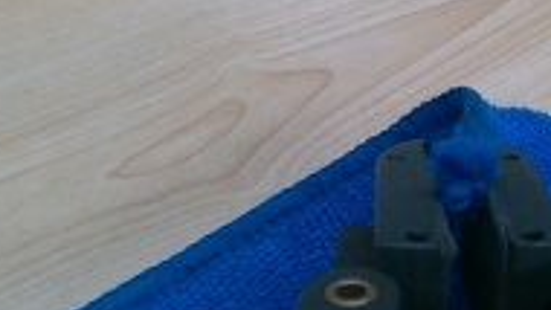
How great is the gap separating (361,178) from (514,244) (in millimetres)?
62

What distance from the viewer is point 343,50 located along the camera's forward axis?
0.582ft

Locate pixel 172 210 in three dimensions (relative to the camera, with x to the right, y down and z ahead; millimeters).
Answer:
(-23, 13, 152)

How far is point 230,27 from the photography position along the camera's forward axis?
179 mm

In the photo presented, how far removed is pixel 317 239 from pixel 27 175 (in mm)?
72

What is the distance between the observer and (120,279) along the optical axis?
143mm

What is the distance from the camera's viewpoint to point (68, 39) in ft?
0.575

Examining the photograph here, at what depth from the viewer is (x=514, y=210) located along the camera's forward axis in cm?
8.3

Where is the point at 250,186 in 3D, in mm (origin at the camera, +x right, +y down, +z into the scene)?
(-5, 8, 155)

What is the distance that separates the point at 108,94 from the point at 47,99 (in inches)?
0.55

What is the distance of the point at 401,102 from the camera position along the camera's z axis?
0.169m

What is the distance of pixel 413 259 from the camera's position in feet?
0.254

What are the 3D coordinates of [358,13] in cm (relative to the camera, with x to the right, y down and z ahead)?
(2.5, -4.2, 18.5)

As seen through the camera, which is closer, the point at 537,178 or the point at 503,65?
the point at 537,178

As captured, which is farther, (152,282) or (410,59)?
(410,59)

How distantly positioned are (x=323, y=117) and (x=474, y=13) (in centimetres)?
6.3

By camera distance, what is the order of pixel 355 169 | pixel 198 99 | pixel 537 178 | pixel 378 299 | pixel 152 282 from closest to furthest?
1. pixel 378 299
2. pixel 537 178
3. pixel 152 282
4. pixel 355 169
5. pixel 198 99

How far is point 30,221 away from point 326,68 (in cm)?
8.1

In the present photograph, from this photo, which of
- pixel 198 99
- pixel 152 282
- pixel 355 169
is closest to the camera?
pixel 152 282

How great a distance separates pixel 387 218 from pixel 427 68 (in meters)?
0.100

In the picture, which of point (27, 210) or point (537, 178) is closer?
point (537, 178)

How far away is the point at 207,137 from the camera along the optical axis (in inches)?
6.36

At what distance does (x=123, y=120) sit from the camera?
163mm
